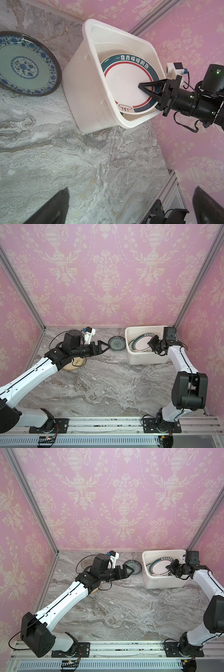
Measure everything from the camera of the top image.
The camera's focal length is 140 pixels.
sideways and vertical correction to aim the gripper at the deep white plastic bin at (81, 83)? Round it.
Depth aside, aligning with the deep white plastic bin at (81, 83) needs a move of 11 cm left and 1 cm up.

Determine if the end effector, advanced 50 cm along its pointing direction, would still be short of the deep white plastic bin at (81, 83).
no

